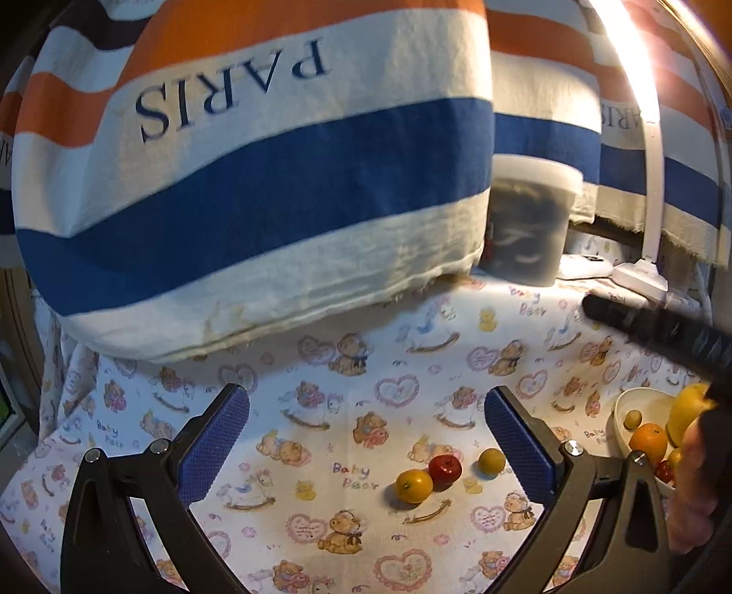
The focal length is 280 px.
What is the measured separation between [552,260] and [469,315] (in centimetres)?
10.0

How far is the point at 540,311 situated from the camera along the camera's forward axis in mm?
198

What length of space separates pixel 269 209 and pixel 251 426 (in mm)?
183

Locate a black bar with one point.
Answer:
(664, 326)

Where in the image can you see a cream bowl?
(618,411)

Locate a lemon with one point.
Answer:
[689,403]

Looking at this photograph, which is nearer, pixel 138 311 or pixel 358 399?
pixel 138 311

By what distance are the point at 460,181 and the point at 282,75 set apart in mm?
124

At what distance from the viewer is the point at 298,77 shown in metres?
0.120

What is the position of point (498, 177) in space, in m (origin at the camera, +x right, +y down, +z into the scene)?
(0.109, -0.104, 0.192)

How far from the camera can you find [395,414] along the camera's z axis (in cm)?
22.6

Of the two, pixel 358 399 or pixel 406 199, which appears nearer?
pixel 406 199

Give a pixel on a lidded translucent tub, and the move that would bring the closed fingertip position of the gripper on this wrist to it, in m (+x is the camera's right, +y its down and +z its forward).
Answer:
(531, 218), offset (0.136, -0.105, 0.061)

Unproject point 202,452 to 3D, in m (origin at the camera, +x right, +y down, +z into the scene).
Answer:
(-0.050, 0.046, 0.067)

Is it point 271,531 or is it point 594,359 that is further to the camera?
point 594,359

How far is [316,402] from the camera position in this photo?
0.720 feet

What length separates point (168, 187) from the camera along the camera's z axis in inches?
4.90

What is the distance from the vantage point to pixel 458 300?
196 millimetres

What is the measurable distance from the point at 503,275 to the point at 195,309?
233 millimetres

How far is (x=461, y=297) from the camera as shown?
196 mm

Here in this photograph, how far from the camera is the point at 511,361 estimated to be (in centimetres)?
21.4
